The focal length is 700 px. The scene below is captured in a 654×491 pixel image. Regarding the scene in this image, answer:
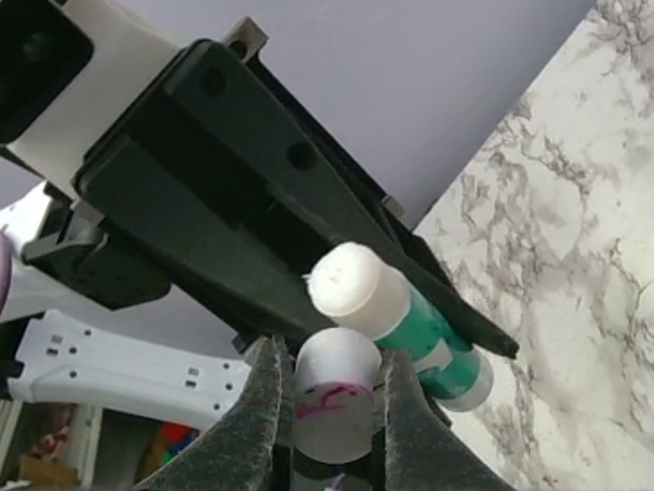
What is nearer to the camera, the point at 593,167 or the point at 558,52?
the point at 593,167

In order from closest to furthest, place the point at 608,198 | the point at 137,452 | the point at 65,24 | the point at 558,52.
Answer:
the point at 65,24 → the point at 608,198 → the point at 558,52 → the point at 137,452

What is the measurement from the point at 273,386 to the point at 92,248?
241 millimetres

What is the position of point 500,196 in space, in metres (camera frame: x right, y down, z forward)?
(0.171, -0.048, 0.681)

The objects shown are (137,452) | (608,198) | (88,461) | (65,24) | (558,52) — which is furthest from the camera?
(137,452)

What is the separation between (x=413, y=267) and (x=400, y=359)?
6.2 centimetres

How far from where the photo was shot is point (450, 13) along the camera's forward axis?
0.714 meters

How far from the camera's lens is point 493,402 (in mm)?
569

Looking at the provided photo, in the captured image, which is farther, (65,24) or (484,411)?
(484,411)

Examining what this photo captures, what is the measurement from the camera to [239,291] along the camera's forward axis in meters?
0.202

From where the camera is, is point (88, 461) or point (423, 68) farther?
point (88, 461)

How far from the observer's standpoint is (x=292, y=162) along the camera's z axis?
20.9 cm

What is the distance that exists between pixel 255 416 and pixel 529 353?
0.490 m

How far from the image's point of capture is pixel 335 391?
133mm

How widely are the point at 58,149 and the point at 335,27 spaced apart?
1.753 feet

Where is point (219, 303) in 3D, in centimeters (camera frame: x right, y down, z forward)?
(-3.4, 1.9, 22.7)

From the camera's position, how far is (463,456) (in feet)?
0.277

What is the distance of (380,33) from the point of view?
2.358 ft

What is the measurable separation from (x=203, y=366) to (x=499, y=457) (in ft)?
0.798

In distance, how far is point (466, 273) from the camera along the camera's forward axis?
67.7cm

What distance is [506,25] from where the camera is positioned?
727 millimetres

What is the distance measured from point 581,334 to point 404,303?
15.59 inches

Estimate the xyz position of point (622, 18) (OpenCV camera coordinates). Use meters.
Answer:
(0.270, -0.207, 0.627)
